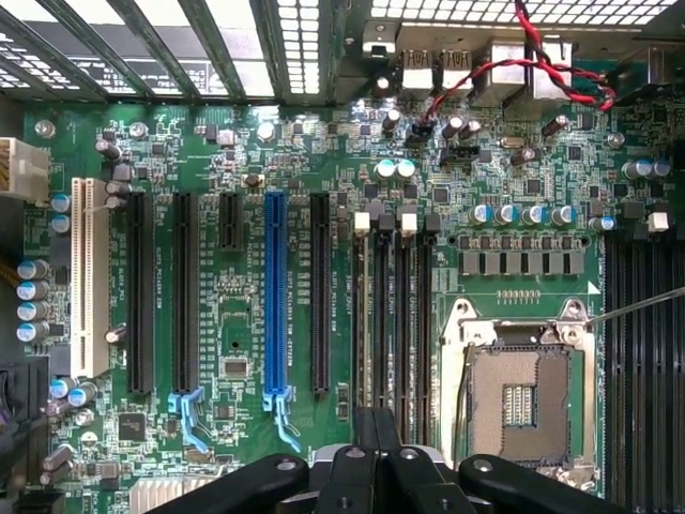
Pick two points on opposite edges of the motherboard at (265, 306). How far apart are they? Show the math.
Actual size ≈ 27.0 cm
Endpoints: (24, 309), (603, 303)
Size in pixels = √((603 - 24)² + (309 - 303)²) = 579 px
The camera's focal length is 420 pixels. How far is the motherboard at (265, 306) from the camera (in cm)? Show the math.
Depth = focal length × actual size / size in pixels = 420 × 27.0 / 579 = 19.6 cm
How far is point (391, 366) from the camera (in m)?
0.199
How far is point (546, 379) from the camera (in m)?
0.203
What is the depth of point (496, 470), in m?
0.093
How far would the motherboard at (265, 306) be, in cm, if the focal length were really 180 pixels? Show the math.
Depth = focal length × actual size / size in pixels = 180 × 27.0 / 579 = 8.4 cm
